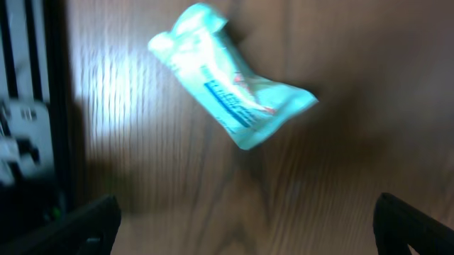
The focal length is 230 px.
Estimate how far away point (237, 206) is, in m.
0.244
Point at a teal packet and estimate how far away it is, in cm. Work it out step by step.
Location: (251, 103)
Opposite edges: (180, 17), (280, 125)
Span in the image = √((280 - 180)² + (125 - 17)²) = 147 px
True span ≈ 11.5 cm
Depth = focal length × true span / span in the image = 230 × 11.5 / 147 = 18.0 cm
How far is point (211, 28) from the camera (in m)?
0.160
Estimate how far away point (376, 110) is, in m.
0.227
